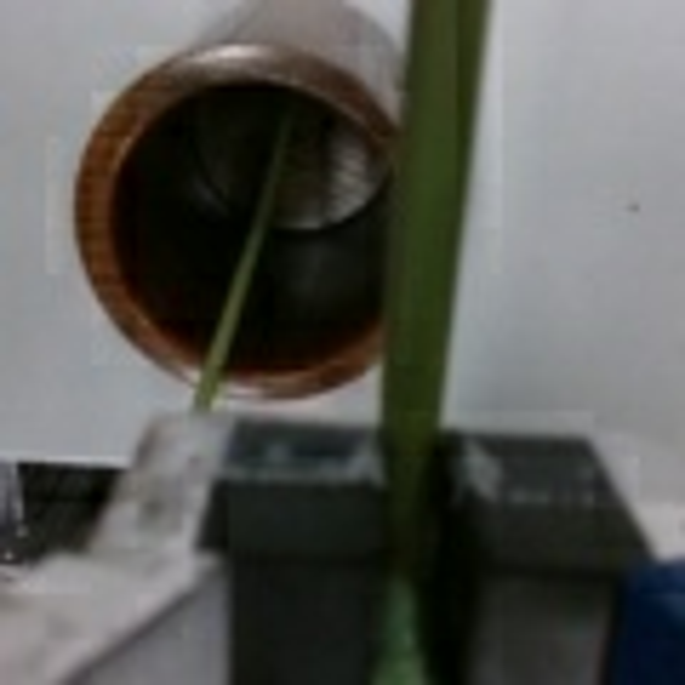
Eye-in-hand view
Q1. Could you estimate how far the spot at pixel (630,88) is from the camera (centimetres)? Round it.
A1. 34 centimeters

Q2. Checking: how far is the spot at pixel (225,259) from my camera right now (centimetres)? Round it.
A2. 29 centimeters

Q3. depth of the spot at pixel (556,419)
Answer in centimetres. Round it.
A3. 40 centimeters

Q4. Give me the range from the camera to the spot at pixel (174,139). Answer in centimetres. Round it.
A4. 30 centimeters

